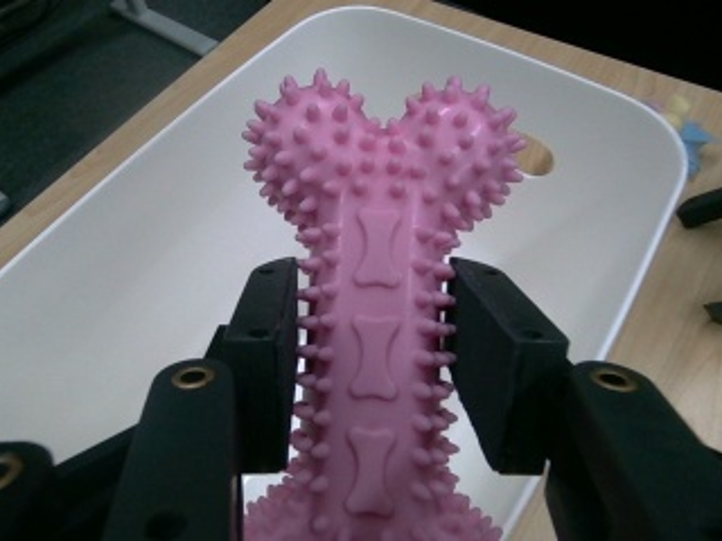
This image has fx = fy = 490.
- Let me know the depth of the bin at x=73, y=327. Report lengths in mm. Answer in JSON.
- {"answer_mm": 204}
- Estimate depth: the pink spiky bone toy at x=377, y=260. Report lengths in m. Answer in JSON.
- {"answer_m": 0.079}
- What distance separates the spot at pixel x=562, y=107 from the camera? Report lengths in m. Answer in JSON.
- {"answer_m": 0.220}
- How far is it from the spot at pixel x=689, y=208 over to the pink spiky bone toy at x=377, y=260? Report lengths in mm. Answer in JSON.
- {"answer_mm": 335}
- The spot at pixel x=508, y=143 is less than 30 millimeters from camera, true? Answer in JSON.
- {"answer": false}
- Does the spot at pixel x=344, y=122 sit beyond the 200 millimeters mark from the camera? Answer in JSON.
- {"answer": false}
